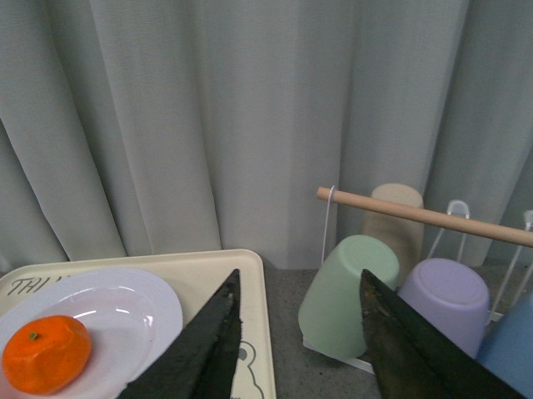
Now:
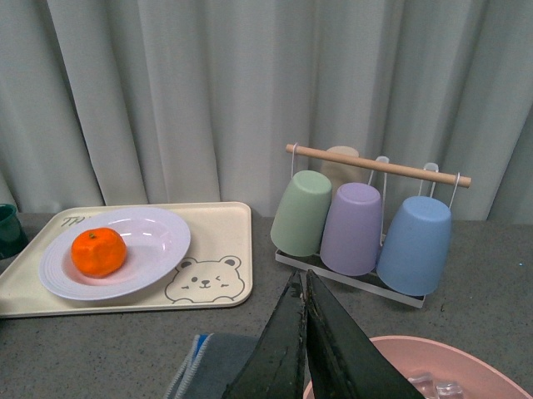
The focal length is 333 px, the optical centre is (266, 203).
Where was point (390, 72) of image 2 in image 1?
[454, 76]
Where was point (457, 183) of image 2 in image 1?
out of view
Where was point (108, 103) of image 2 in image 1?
[57, 132]
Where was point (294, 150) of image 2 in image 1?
[330, 196]
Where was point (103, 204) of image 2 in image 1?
[66, 259]
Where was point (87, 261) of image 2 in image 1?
[26, 379]
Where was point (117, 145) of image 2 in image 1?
[75, 188]
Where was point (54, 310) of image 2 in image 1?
out of view
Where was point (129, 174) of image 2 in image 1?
[97, 223]
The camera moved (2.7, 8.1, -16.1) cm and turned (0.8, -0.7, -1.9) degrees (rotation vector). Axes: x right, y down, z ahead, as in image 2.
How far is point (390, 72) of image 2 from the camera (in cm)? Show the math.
In image 1: (454, 76)
Lens distortion: small
With the camera's turn undone = (454, 76) rotated by (-0.8, 0.7, 1.9) degrees = (462, 87)
Shift in x = 462 - 390 = 72 px
Pixels from centre = 462 - 266 = 196 px
Depth = (focal length * move right - pixels from centre * move ahead) / shift = (333 * 2.7 - 196 * (-16.1)) / 72 = (899.1 - (-3155.6)) / 72 = 4054.7 / 72 = 56.3 cm
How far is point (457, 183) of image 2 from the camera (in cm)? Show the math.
In image 1: out of view, so can't triangulate
Estimated depth: about 40.3 cm
